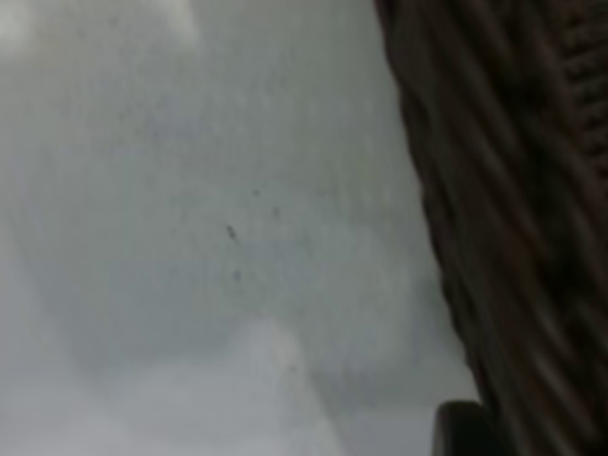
What distance separates the spot at x=60, y=179 from the camera? Use cm. Round it. about 21 centimetres
For the log: distance between the spot at x=48, y=47 and the spot at x=60, y=179? Use cm. Round it. about 3 centimetres
From where this photo was taken, how far away is the spot at x=95, y=451? Use cm. Round it. about 23 centimetres
Is the separation between the spot at x=120, y=206 and the camera under 9 centimetres? no
